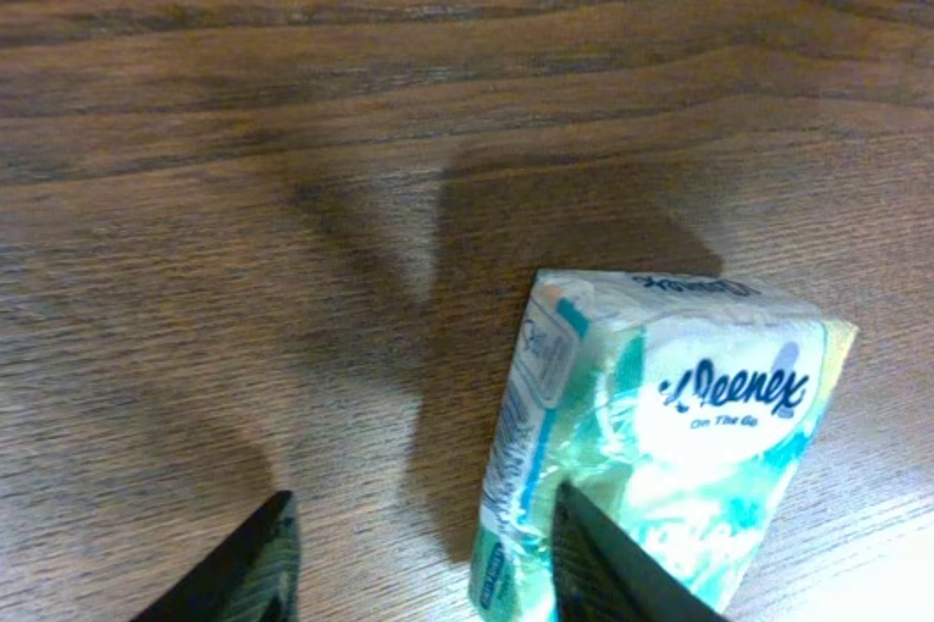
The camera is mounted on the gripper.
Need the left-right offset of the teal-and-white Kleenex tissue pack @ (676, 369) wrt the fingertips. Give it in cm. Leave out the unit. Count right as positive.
3.9
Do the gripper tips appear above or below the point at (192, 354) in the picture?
below
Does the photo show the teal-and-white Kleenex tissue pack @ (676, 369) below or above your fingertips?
above
